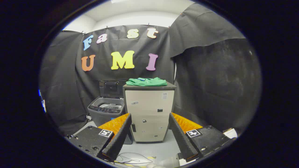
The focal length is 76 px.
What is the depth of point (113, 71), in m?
1.016
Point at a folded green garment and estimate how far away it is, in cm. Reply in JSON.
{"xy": [147, 82], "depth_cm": 59.0}
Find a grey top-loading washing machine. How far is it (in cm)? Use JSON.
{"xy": [106, 109], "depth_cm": 53.4}
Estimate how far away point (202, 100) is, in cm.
60.4
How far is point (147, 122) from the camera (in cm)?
58.8
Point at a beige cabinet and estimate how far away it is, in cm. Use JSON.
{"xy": [149, 112], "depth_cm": 56.3}
